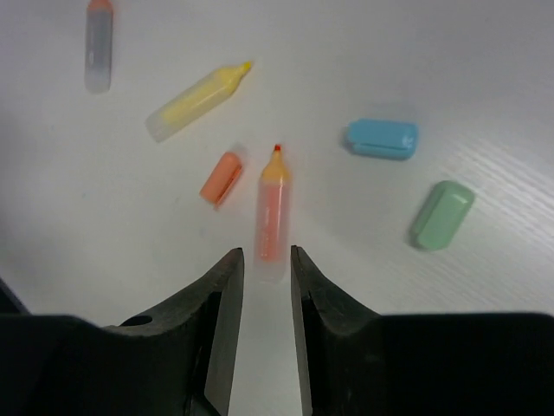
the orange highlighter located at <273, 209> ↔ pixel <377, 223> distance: 0.075 metres.
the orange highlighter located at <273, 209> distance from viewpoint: 0.252 metres.
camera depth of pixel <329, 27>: 0.254 metres.
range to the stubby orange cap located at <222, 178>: 0.257 metres.
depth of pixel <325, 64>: 0.254 metres.
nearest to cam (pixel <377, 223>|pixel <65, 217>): Pixel <377, 223>.
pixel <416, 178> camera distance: 0.231 metres.
